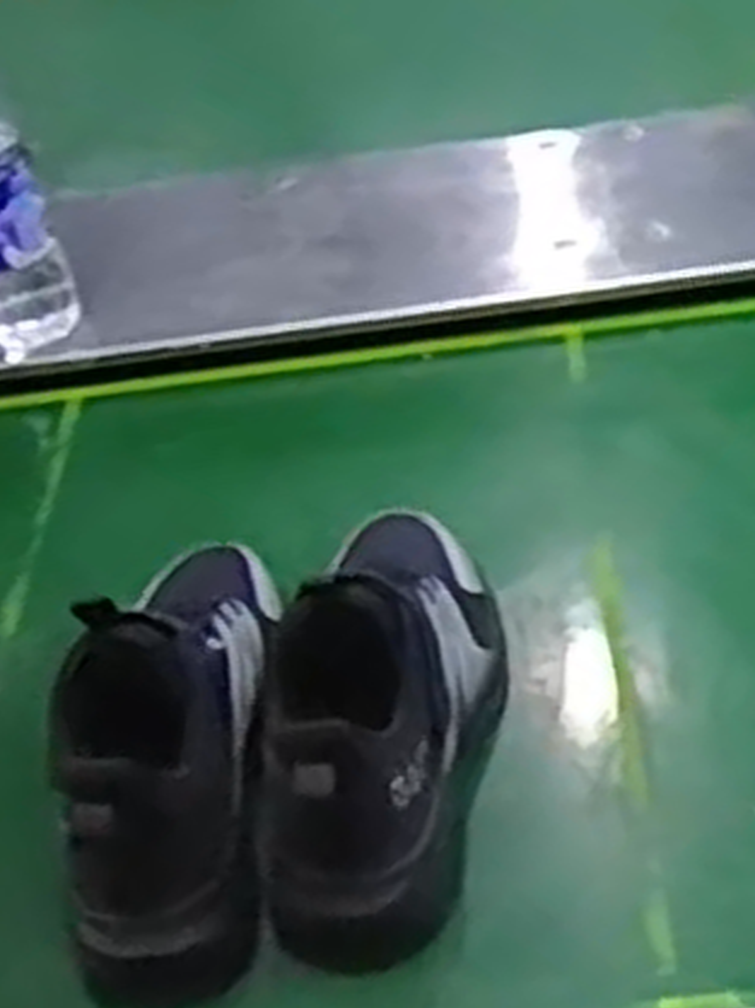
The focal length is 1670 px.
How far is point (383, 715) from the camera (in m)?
0.722
